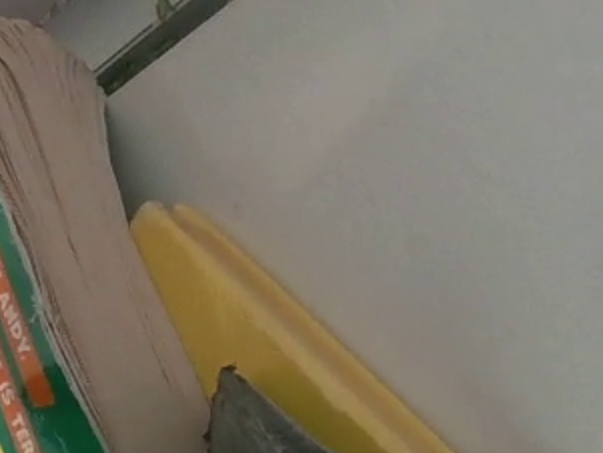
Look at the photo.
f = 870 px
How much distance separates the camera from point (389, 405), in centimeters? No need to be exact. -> 15 centimeters
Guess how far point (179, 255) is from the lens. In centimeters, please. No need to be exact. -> 16 centimeters
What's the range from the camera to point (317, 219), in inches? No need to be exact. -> 6 inches
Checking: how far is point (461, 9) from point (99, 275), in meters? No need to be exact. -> 0.07 meters
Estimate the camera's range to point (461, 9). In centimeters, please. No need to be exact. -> 14 centimeters
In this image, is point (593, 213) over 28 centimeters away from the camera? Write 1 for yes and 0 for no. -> 0
